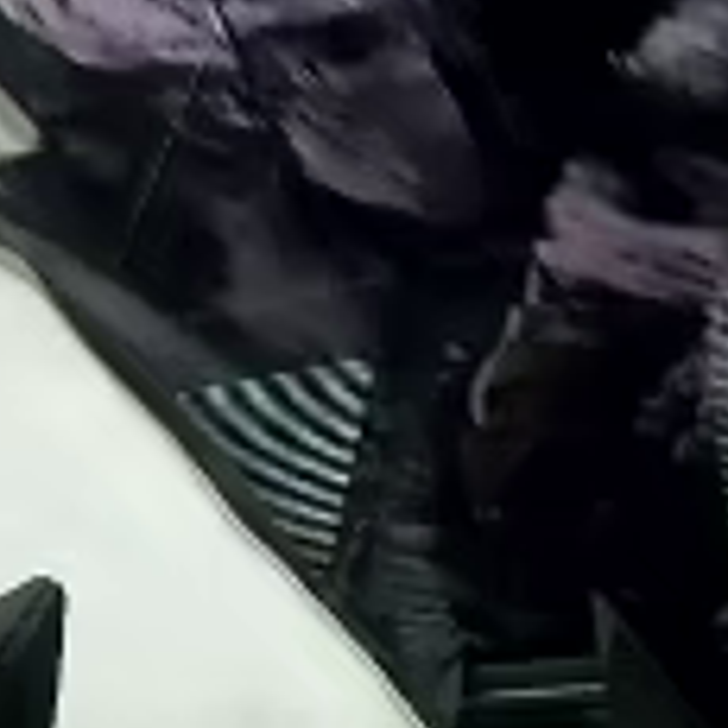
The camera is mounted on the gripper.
What depth does the camera see the spot at pixel 98,250 at?
Options: 119 mm | 259 mm | 565 mm | 54 mm
259 mm
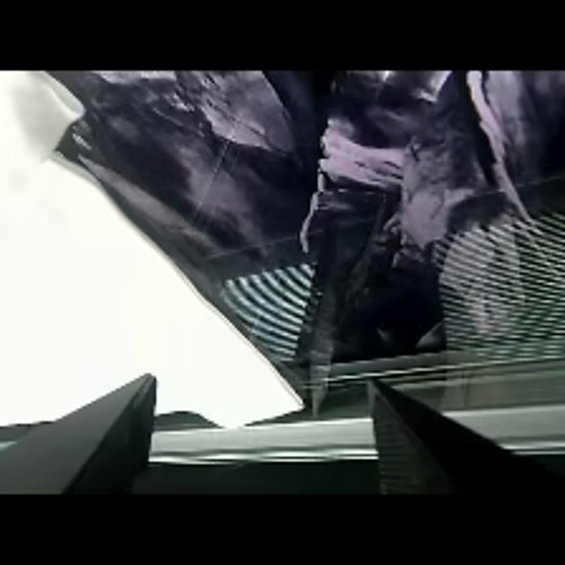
What depth does the camera see the spot at pixel 409,288 at?
Options: 481 mm | 918 mm | 252 mm
252 mm
